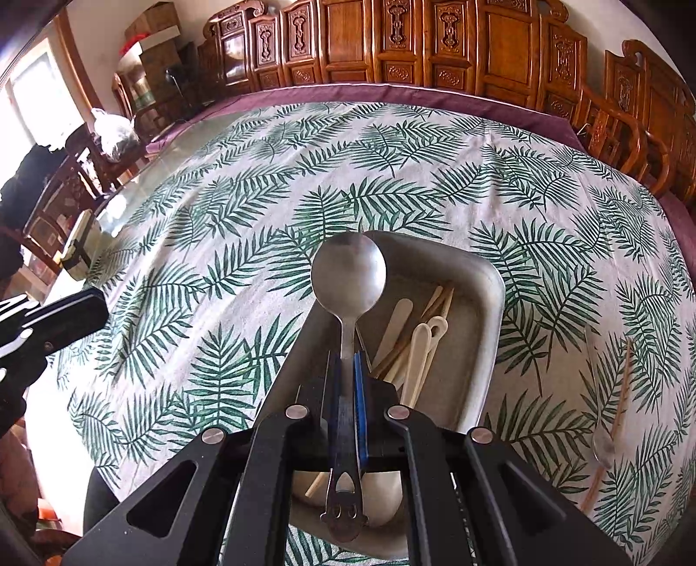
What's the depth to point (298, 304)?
approximately 24.3 cm

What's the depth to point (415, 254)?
approximately 20.6 cm

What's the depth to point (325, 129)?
approximately 42.4 cm

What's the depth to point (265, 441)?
approximately 6.5 cm

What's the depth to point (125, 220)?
approximately 40.5 cm

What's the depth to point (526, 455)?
approximately 14.5 cm

